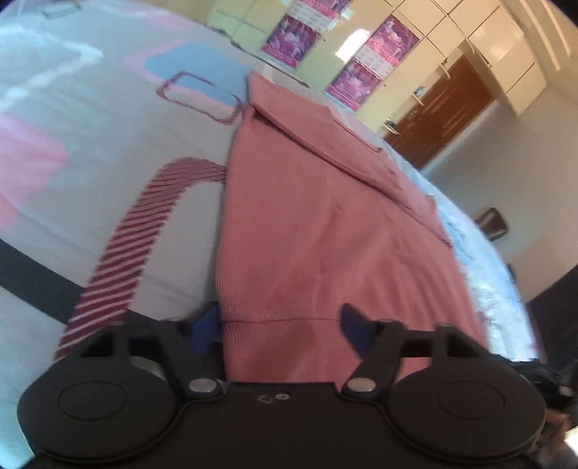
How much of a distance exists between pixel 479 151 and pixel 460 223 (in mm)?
2835

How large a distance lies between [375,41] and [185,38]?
244.9cm

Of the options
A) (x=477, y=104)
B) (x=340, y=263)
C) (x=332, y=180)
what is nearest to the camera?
(x=340, y=263)

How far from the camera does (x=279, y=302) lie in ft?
0.585

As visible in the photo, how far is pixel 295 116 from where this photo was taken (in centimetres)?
40.5

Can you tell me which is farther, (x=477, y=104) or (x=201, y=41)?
(x=477, y=104)

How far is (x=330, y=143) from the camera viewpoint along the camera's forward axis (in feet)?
1.372

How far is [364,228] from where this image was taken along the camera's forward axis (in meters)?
0.317

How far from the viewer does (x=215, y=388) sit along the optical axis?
5.9 centimetres

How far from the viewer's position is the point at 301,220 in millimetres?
245

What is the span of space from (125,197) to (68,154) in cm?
6.3

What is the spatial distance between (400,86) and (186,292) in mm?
3002

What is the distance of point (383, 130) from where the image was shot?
2.988 metres

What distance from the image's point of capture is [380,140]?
2.473 feet

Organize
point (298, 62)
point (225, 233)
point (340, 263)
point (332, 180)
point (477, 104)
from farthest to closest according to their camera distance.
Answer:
1. point (477, 104)
2. point (298, 62)
3. point (332, 180)
4. point (340, 263)
5. point (225, 233)

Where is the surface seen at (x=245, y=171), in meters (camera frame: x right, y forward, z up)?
(-0.036, 0.243, 0.068)

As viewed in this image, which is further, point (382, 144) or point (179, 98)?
point (382, 144)

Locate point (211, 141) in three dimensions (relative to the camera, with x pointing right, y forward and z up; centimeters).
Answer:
(-7.2, 24.2, 10.0)

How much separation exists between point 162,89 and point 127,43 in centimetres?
16.2

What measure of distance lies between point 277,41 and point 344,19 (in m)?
0.687

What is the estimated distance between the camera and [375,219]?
352 millimetres

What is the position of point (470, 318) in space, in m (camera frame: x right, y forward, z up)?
(0.338, 0.390, -0.135)

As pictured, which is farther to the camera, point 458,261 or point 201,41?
point 458,261
